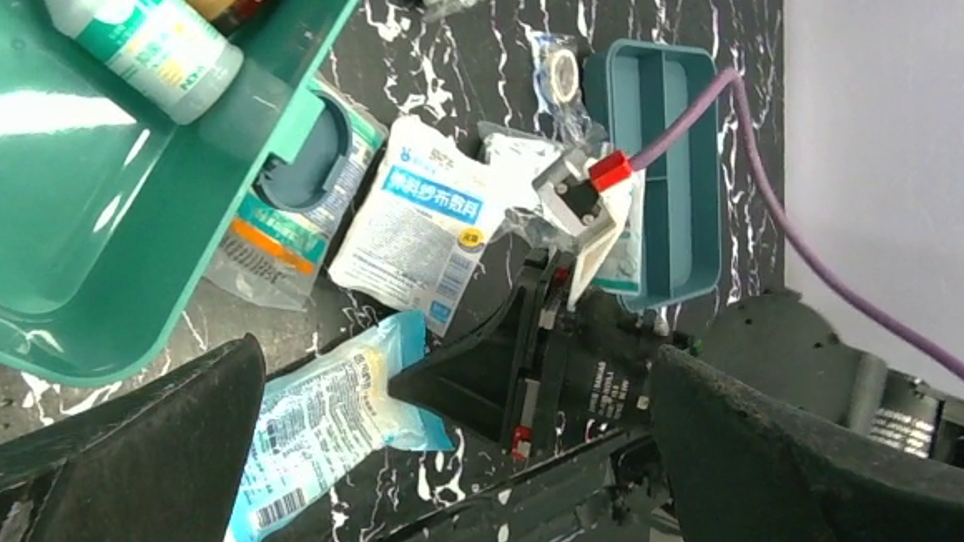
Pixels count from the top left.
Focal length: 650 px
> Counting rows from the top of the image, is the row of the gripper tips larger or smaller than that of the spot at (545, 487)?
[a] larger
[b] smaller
[b]
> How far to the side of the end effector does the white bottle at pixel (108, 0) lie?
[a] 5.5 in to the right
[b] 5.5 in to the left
[b]
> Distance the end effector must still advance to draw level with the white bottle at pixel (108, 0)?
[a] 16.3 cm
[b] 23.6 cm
[a]
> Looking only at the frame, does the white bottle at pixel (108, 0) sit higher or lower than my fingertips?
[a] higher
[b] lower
[a]
